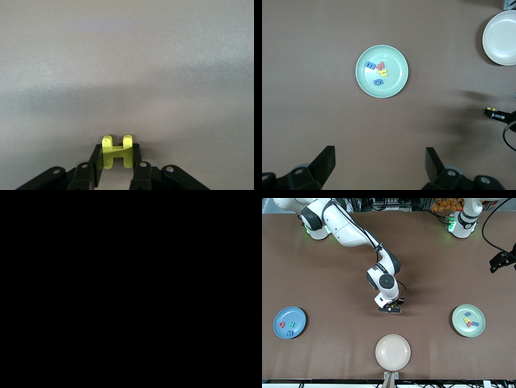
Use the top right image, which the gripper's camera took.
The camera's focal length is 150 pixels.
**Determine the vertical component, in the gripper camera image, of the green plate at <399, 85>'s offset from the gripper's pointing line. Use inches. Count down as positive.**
-2.7

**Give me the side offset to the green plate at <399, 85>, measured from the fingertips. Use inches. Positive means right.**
1.7

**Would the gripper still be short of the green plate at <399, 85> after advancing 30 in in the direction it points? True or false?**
False

